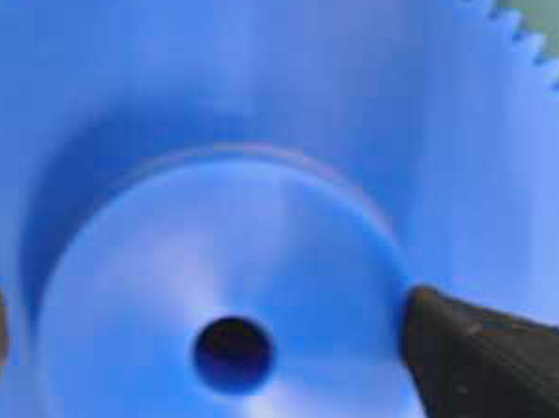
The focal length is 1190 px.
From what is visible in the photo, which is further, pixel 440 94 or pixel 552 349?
pixel 440 94

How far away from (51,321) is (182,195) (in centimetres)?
2.6

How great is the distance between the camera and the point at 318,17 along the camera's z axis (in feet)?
0.54

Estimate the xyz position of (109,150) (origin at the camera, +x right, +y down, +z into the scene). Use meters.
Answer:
(-0.023, -0.008, 0.164)

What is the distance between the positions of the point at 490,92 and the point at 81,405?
7.3cm

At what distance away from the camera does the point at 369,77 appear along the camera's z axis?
0.548 feet

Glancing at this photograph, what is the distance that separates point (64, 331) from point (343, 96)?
1.99 inches

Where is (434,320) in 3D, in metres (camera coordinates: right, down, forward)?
(0.020, 0.014, 0.154)

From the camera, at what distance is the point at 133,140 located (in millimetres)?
164

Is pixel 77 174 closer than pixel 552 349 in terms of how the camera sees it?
No

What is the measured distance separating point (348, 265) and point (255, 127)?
0.91 inches

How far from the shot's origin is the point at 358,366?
0.17 meters

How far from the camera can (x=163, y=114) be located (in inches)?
6.46

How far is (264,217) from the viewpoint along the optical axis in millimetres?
160

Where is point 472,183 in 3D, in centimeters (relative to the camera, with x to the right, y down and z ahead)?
(2.8, -0.4, 17.2)

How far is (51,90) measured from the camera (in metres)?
0.16

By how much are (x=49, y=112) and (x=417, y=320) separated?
58mm

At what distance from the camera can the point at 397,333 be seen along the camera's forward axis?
0.17 m

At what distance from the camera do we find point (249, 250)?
6.33 inches

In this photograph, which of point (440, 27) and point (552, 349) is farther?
point (440, 27)

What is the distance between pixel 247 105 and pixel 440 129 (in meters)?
0.03
